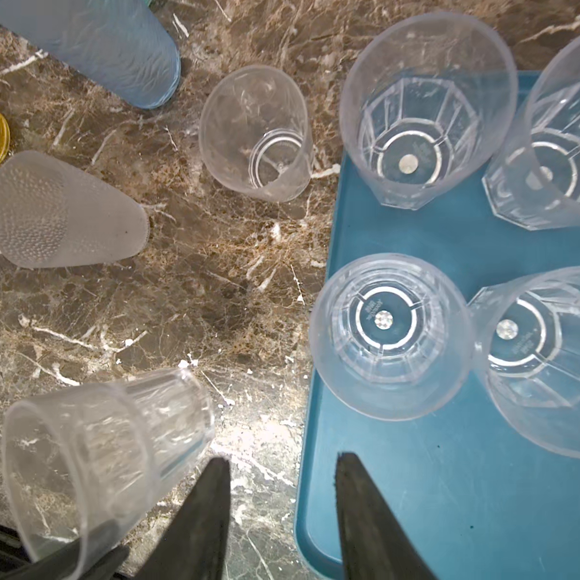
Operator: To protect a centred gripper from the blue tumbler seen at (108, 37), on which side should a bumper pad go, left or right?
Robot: left
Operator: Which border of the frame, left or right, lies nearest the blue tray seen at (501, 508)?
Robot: right
